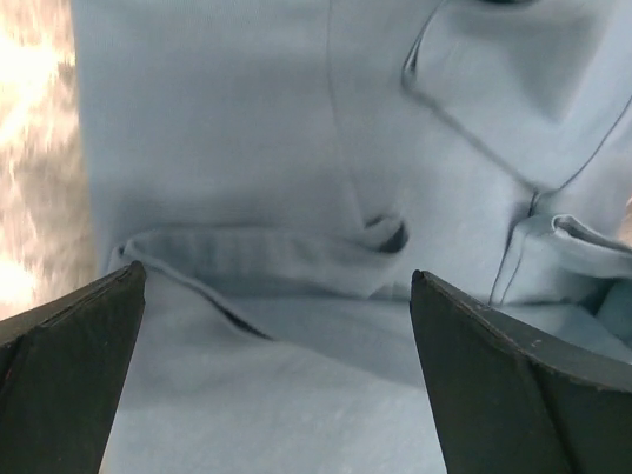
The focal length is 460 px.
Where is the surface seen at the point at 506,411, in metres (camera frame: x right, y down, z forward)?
(0.034, 0.031, 0.084)

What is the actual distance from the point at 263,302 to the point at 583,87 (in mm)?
207

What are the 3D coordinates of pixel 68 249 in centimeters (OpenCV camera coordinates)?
(-9.3, 0.5, 16.9)

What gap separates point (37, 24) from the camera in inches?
5.70

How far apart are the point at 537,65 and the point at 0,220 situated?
0.819 ft

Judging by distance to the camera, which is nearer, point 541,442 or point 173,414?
point 541,442

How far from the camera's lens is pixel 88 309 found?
4.23 inches

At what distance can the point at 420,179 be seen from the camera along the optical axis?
0.226 metres

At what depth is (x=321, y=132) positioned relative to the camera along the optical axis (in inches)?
7.76

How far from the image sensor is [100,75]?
6.17 inches

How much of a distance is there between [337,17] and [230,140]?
0.067 metres

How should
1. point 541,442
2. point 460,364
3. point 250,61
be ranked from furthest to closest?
point 250,61 > point 460,364 > point 541,442

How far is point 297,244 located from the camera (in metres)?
0.208

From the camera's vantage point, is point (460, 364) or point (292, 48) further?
point (292, 48)

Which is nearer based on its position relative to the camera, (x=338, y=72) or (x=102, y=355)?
(x=102, y=355)

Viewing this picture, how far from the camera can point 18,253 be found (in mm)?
162

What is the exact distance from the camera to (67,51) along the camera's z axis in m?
0.151

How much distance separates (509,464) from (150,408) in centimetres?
16.3

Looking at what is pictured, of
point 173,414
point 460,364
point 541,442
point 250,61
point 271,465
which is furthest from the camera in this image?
point 271,465

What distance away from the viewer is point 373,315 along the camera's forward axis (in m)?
0.237

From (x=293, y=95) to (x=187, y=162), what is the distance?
51 millimetres

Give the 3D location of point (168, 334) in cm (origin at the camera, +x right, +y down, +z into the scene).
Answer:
(-6.3, 4.2, 19.5)

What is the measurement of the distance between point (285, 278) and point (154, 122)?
8.7 cm
